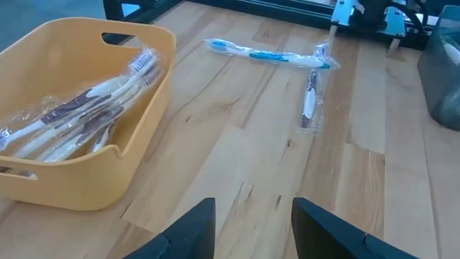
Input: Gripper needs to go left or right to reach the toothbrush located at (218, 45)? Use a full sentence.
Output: Relative to the end effector, the toothbrush located at (218, 45) falls on the left.
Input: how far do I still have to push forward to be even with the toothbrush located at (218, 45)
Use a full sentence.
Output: Projected onto the approach axis, the distance from the fingertips to the toothbrush located at (218, 45) comes to 0.374 metres.
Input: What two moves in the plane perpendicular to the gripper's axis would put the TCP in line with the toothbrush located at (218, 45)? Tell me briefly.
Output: Move 0.034 metres left and 0.071 metres up.
